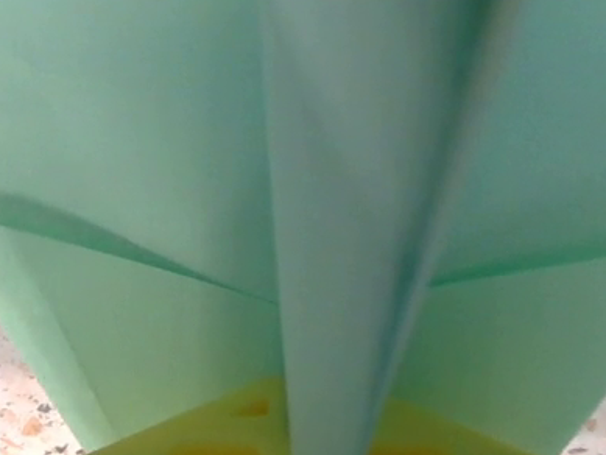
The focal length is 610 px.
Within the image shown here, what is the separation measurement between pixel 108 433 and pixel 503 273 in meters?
0.068

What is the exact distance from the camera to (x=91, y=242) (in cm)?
8.8

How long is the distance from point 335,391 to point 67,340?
0.138ft

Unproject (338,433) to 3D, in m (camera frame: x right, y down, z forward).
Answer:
(0.004, 0.024, 0.073)

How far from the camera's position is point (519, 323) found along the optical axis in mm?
89

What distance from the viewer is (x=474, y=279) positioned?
8.7cm

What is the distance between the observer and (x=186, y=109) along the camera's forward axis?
0.081 m

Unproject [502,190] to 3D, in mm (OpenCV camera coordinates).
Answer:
(27, -5, 83)

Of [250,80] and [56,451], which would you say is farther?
[56,451]

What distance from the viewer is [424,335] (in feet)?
0.297

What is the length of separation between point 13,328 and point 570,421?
8.8 centimetres

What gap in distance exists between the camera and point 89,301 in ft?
0.300

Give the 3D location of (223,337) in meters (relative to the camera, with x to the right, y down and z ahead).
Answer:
(-0.012, 0.016, 0.091)

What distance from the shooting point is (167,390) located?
0.317 ft

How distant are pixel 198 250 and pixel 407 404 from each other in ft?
0.115

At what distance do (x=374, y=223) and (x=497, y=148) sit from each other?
0.064ft

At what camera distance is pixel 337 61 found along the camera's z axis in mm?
79

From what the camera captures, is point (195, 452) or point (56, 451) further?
point (56, 451)

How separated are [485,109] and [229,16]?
3.5 cm

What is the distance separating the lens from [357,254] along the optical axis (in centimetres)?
8.8
